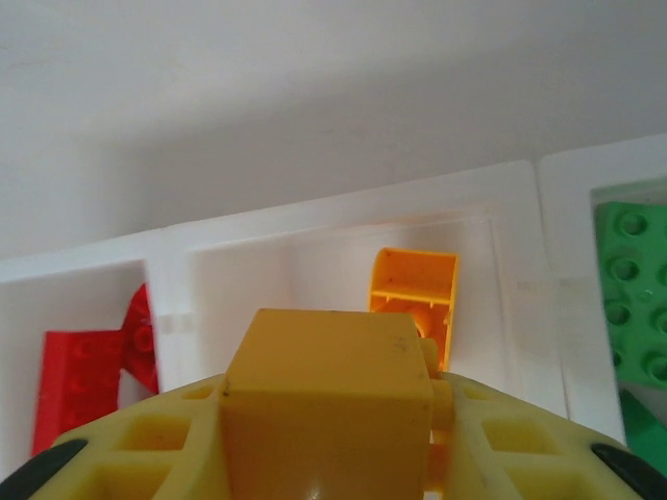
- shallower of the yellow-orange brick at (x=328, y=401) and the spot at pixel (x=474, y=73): the yellow-orange brick at (x=328, y=401)
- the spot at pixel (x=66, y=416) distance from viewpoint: 194 millimeters
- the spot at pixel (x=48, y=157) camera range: 279 millimeters
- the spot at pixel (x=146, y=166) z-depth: 248 millimeters
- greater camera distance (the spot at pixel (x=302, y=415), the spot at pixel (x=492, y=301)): the spot at pixel (x=492, y=301)
